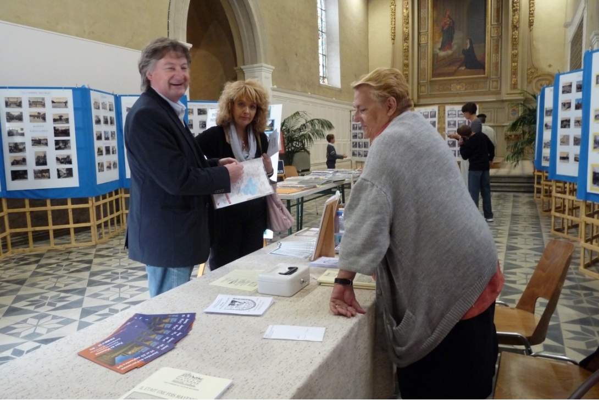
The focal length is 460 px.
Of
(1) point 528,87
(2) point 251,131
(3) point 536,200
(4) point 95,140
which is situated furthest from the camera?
(1) point 528,87

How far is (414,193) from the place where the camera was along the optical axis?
4.78 ft

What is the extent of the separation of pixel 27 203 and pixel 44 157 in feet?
2.24

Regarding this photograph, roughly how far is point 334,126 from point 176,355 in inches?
554

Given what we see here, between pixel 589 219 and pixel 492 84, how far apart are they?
45.0ft

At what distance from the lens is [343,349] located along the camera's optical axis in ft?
4.73

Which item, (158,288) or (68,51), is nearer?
(158,288)

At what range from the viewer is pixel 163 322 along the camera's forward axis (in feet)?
5.10

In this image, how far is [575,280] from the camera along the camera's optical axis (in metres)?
4.38

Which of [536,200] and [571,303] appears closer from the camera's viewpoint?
[571,303]

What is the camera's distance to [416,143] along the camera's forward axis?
1.48 metres

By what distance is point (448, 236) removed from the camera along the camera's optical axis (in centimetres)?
147

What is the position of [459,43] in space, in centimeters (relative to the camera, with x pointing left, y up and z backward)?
(-600, 586, -1705)

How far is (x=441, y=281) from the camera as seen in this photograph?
149cm

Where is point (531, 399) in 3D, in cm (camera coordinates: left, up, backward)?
(-86, -74, -168)

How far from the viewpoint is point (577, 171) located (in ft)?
17.2

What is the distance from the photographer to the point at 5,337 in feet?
11.1

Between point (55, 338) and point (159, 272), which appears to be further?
point (55, 338)

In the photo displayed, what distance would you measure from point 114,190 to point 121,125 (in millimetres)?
1081

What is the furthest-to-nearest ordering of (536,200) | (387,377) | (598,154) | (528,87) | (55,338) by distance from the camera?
(528,87)
(536,200)
(598,154)
(55,338)
(387,377)

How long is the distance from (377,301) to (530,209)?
26.3 feet

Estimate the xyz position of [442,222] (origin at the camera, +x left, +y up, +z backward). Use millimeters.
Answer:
(-459, -73, -1467)

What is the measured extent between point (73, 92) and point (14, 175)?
1.22 meters
